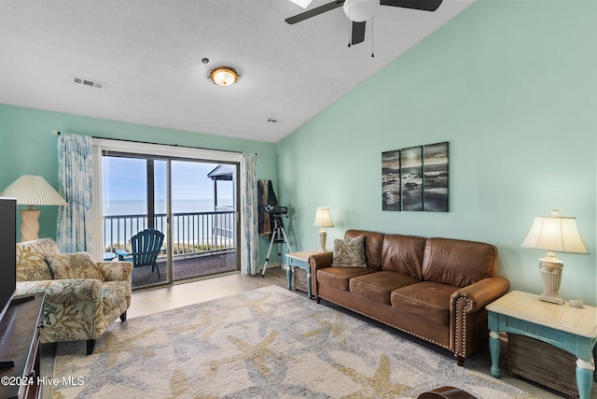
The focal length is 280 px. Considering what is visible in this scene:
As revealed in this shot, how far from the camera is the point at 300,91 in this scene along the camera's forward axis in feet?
12.8

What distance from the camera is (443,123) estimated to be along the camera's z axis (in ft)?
10.3

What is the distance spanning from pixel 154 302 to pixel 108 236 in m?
1.36

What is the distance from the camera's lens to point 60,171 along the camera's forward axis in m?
3.46

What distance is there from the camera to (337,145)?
4.38 meters

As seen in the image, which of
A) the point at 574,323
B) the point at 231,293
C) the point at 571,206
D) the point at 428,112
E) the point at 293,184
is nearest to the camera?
the point at 574,323

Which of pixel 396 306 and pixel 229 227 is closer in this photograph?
pixel 396 306

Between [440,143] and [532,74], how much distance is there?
0.94m

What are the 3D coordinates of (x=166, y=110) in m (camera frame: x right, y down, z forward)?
(-1.83, -1.23, 3.88)

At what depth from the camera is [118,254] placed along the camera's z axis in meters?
4.22

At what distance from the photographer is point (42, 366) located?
2.25 metres

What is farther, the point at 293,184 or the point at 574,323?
the point at 293,184

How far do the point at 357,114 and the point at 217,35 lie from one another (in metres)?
2.14

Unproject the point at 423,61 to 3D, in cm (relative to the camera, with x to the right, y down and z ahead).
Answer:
(146, -162, 327)

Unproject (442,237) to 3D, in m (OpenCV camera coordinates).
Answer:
(1.62, 0.43, 3.15)

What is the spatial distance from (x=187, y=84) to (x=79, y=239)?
2.38 metres

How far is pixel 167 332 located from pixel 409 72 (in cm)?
398

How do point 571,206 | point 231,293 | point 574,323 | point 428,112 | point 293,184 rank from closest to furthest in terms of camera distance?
point 574,323 < point 571,206 < point 428,112 < point 231,293 < point 293,184

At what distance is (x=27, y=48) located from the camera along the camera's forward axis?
2.54 metres

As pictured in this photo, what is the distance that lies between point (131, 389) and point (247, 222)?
3.24 m

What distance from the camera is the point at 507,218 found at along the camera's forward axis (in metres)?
2.68

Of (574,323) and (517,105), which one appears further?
(517,105)

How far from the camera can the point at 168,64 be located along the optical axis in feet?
9.82
